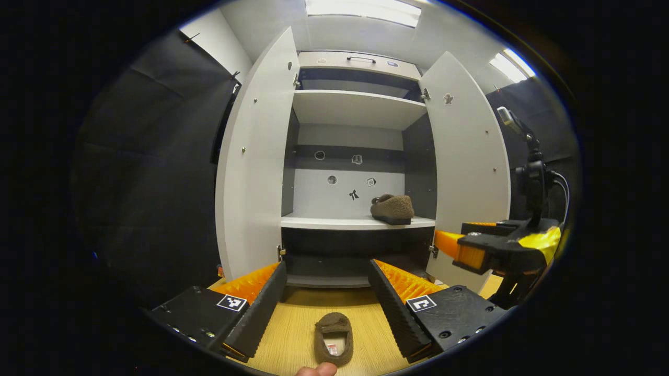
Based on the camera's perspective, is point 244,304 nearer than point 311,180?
Yes

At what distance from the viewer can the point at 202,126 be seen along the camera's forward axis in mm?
636

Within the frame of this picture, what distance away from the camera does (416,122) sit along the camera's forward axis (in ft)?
1.804

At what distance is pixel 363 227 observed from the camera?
0.413 metres

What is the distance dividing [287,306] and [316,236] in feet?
1.107

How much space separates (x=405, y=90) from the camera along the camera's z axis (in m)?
0.541

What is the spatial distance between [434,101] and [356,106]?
0.278 metres

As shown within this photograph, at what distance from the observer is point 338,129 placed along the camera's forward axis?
686 millimetres

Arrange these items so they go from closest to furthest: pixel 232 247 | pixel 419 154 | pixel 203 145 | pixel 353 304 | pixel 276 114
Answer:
1. pixel 232 247
2. pixel 276 114
3. pixel 353 304
4. pixel 419 154
5. pixel 203 145

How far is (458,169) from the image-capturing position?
0.322 m

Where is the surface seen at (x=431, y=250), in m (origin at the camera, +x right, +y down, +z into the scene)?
(0.294, 0.201, 0.402)

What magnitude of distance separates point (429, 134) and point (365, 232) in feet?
1.598

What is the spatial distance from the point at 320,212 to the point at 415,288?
0.623 m

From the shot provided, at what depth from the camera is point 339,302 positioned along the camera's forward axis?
42.8 centimetres

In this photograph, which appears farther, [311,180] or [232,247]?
[311,180]

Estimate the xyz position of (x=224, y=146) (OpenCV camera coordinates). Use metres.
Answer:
(-0.129, -0.060, 0.162)

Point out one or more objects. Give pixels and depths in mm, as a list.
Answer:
- white shoe cabinet (360, 107): 524 mm

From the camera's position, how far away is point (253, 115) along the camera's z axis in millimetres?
213
